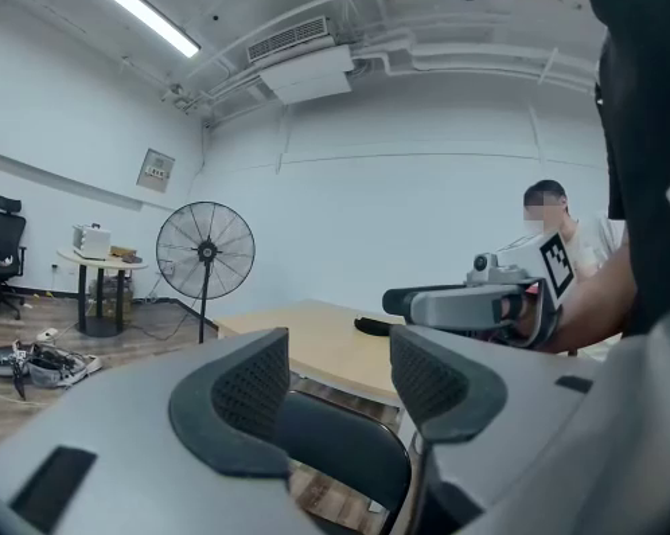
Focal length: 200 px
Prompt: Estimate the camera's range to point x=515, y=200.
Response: About 1.28m

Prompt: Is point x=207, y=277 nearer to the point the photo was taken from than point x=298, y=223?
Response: Yes

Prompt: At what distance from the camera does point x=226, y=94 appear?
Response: About 2.07m

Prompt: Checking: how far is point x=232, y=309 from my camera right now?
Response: About 2.42m

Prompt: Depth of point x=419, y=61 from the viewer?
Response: About 1.10m

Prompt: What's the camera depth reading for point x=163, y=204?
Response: About 2.55m

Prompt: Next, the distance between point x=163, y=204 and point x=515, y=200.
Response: About 4.42m

